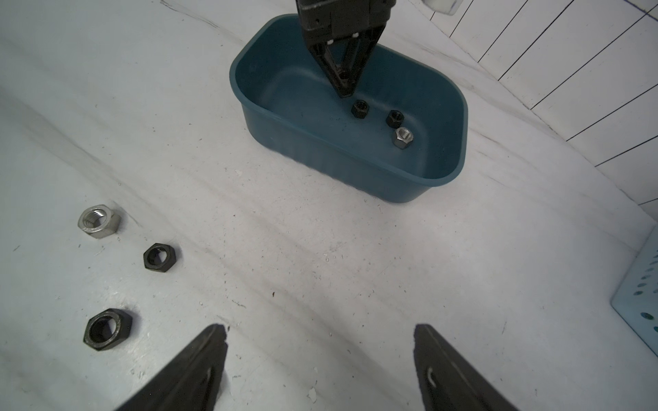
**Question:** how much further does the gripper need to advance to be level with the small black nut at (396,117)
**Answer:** 11.0 inches

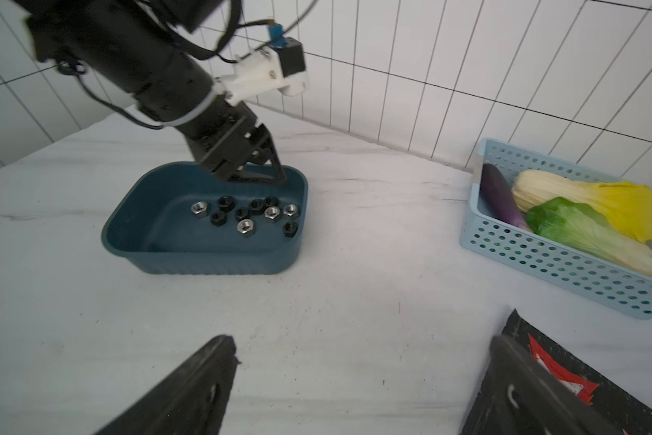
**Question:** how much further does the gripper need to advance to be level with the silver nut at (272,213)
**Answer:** 12.8 inches

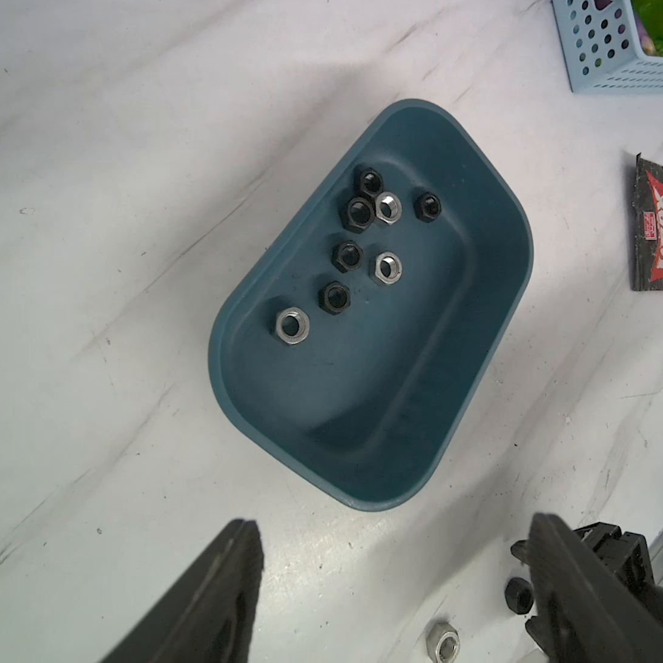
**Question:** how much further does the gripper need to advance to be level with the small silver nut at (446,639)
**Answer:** 4.5 inches

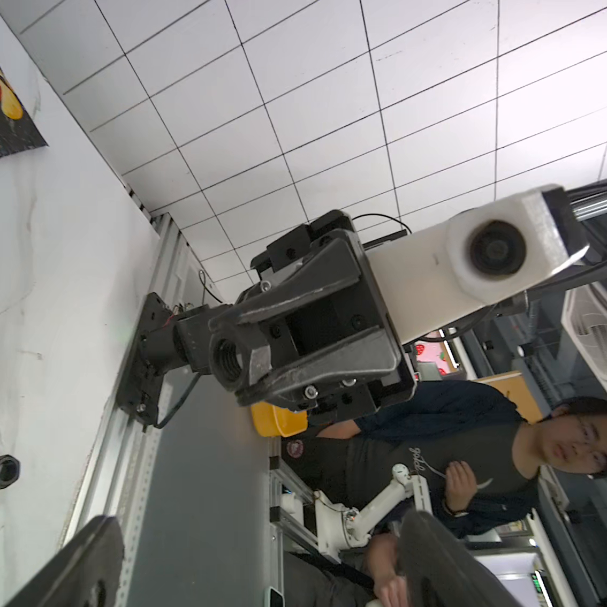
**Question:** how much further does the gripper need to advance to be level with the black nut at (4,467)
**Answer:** 6.6 inches

